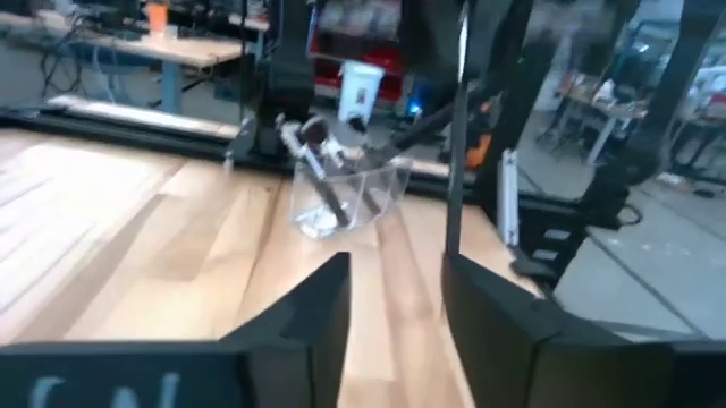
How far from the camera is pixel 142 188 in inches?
17.73

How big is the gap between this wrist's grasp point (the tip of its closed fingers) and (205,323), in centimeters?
24.4

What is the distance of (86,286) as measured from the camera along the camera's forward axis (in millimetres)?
300

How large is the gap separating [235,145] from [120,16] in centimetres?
156.3

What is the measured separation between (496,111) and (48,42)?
72.28 inches

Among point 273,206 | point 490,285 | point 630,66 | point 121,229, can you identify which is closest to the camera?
point 490,285

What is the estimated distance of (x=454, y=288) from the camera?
9.4 centimetres

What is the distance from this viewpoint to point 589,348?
0.158 feet

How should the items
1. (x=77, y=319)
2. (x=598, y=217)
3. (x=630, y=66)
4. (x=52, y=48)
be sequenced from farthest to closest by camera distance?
(x=630, y=66) → (x=52, y=48) → (x=598, y=217) → (x=77, y=319)

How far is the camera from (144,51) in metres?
1.543

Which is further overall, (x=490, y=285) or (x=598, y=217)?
(x=598, y=217)

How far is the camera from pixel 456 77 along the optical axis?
16.2 centimetres

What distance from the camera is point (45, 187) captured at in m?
0.407

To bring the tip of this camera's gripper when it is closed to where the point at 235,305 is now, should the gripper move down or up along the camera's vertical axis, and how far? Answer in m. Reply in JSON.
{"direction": "down", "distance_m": 0.067}

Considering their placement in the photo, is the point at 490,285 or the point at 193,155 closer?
the point at 490,285

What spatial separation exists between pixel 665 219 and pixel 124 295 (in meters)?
4.582

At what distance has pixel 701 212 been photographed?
4145 millimetres

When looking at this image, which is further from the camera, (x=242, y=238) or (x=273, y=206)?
(x=273, y=206)

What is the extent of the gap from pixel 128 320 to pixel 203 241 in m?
0.117

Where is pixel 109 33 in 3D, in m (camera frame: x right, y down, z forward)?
(-1.089, -0.739, 1.542)

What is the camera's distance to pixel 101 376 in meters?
0.035

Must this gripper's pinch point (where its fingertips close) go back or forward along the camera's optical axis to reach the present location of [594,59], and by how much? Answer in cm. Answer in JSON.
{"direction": "forward", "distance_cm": 12.3}

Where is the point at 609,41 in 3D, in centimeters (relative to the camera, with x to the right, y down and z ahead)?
(15.2, -10.3, 22.6)

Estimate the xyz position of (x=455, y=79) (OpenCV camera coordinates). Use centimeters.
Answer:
(4.0, -5.6, 16.2)

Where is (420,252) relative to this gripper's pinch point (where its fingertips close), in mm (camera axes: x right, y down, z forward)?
(59, 38, 358)

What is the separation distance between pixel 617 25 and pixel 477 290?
0.236m

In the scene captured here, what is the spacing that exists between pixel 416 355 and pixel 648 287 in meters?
2.666
